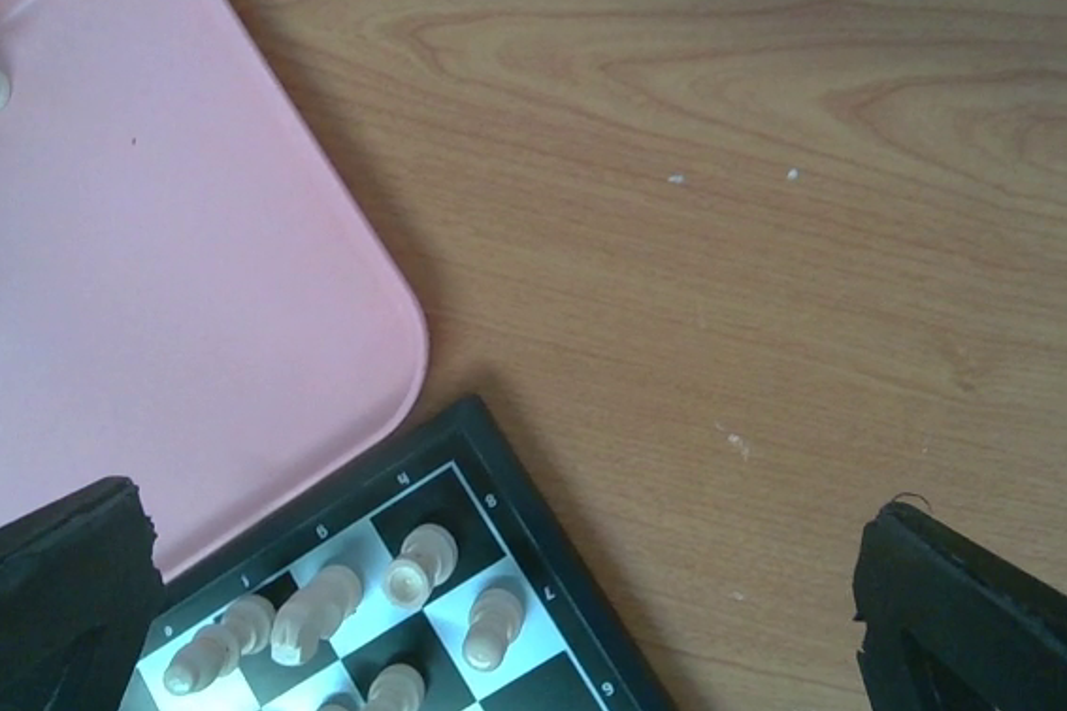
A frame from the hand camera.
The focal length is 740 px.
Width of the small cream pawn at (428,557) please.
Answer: Approximately 1.4 cm.
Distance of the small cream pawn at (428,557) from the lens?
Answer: Roughly 20.7 cm.
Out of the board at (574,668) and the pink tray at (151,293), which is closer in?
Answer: That would be the board.
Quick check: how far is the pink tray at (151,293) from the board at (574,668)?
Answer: 18.9 cm
